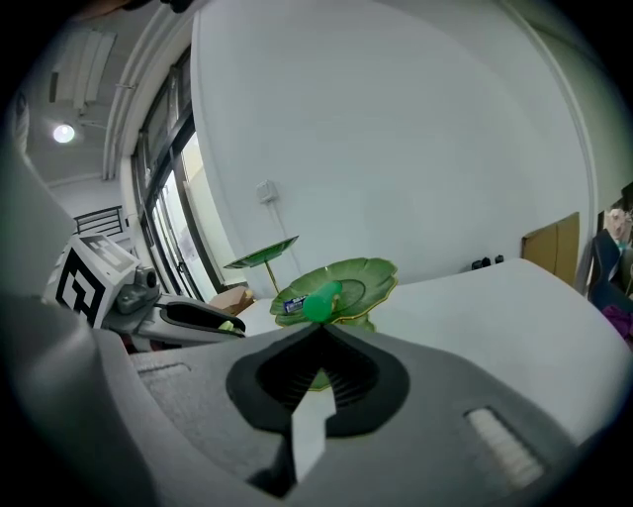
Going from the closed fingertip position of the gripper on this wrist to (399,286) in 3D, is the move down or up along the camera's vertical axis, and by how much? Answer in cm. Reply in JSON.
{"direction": "down", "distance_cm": 6.7}

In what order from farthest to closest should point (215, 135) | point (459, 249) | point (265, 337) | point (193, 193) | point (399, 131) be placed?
point (193, 193), point (215, 135), point (459, 249), point (399, 131), point (265, 337)

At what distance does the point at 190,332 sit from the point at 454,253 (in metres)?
0.742

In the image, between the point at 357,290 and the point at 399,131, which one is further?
the point at 399,131

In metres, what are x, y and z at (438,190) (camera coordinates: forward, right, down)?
(0.434, 0.425, -0.212)

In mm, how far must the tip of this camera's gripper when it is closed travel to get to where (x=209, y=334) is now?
98

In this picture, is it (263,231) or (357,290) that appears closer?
(357,290)

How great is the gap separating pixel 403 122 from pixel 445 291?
57.6 cm

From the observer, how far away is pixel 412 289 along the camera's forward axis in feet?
1.316

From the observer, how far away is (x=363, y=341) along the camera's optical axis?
71 millimetres

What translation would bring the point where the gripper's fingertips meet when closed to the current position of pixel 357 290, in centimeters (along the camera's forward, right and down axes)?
(12.3, 6.6, 1.2)

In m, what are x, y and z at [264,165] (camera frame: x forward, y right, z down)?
(0.609, -0.254, -0.383)

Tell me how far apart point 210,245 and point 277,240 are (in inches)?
46.71

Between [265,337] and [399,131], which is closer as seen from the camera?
[265,337]

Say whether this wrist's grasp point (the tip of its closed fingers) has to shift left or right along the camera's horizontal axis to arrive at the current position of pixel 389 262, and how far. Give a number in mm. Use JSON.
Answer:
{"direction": "right", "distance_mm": 118}

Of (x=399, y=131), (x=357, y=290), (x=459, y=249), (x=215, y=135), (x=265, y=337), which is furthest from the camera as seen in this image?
(x=215, y=135)

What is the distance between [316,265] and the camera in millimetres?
677

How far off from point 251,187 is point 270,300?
574 millimetres

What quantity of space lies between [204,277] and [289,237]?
5.327 feet

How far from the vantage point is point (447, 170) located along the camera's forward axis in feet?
1.318

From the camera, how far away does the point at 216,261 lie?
56.58 inches

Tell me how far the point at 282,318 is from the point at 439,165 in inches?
25.69

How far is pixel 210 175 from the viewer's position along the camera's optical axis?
701 mm

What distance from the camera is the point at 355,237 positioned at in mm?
582

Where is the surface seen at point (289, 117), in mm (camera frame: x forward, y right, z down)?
(506, -131, -561)

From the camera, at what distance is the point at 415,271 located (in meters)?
0.539

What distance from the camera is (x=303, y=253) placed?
0.683m
